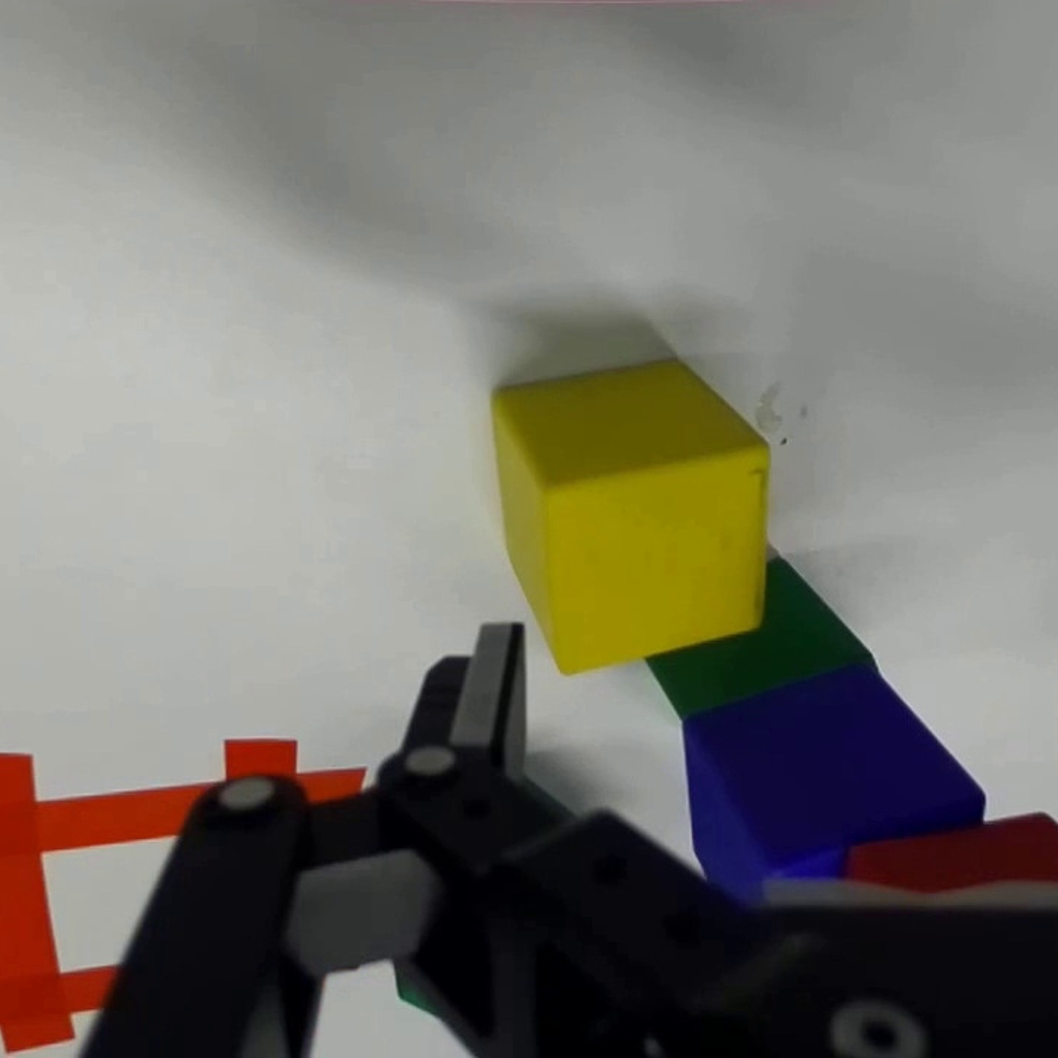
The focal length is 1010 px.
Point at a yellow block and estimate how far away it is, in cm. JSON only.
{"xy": [653, 551], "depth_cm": 21.4}
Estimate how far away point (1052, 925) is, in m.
0.084
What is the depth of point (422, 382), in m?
0.233
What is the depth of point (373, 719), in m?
0.276
